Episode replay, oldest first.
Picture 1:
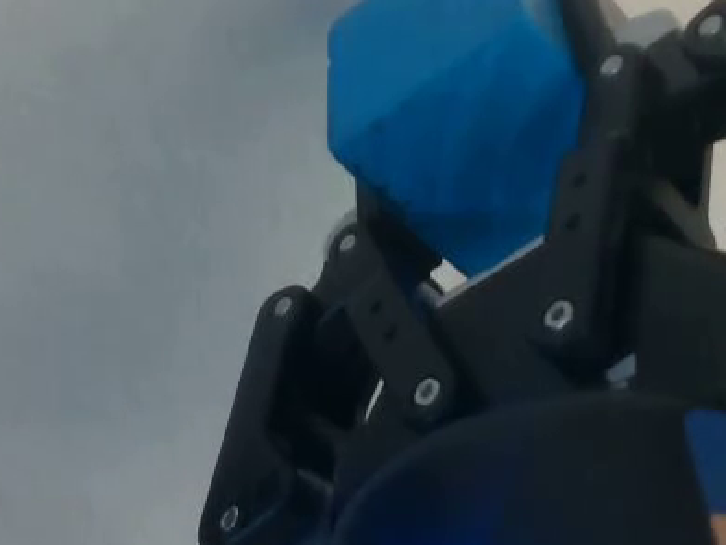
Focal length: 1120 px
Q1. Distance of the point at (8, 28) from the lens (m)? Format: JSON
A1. {"value_m": 0.354}

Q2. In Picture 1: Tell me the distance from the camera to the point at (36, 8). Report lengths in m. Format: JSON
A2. {"value_m": 0.349}

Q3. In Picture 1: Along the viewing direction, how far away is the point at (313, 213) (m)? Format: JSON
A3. {"value_m": 0.403}

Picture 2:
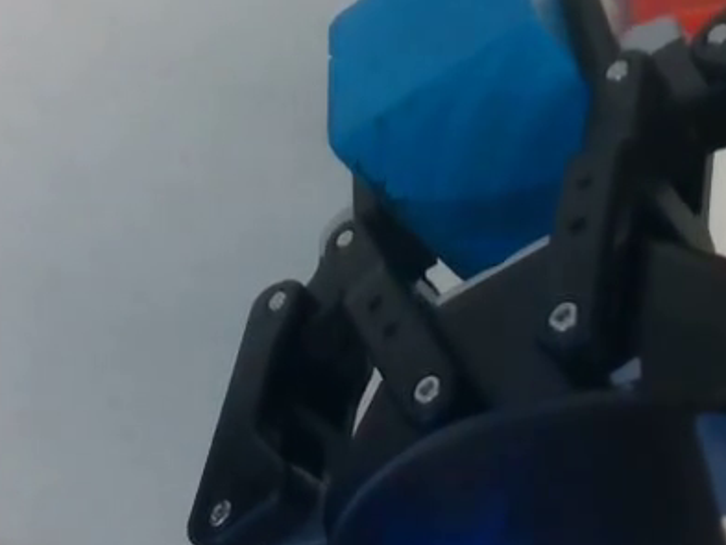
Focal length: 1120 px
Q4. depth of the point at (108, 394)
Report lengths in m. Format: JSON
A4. {"value_m": 0.573}

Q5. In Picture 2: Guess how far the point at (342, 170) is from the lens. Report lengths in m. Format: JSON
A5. {"value_m": 0.475}

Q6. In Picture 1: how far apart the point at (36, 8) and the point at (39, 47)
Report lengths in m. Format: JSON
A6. {"value_m": 0.014}

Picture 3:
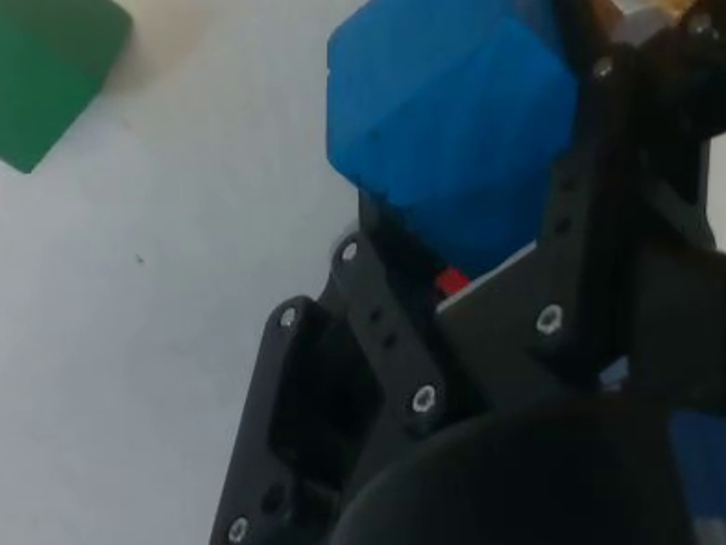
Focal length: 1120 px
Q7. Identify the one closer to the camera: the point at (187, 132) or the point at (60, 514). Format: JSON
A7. {"value": "point at (187, 132)"}

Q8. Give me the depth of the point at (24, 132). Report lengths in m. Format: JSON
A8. {"value_m": 0.381}

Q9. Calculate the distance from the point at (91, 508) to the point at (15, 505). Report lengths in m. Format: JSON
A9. {"value_m": 0.040}

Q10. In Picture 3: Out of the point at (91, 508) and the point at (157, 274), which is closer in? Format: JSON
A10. {"value": "point at (157, 274)"}

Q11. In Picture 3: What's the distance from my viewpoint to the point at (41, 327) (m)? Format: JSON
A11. {"value_m": 0.513}

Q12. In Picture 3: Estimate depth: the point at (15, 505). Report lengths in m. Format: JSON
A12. {"value_m": 0.601}

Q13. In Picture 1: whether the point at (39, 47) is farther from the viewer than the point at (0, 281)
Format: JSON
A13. {"value": false}

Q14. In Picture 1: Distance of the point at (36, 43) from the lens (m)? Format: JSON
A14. {"value_m": 0.357}

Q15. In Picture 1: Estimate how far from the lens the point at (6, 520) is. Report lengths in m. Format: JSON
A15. {"value_m": 0.532}

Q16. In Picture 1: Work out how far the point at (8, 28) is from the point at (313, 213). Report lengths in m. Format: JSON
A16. {"value_m": 0.120}

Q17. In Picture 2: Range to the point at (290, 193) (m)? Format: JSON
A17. {"value_m": 0.484}

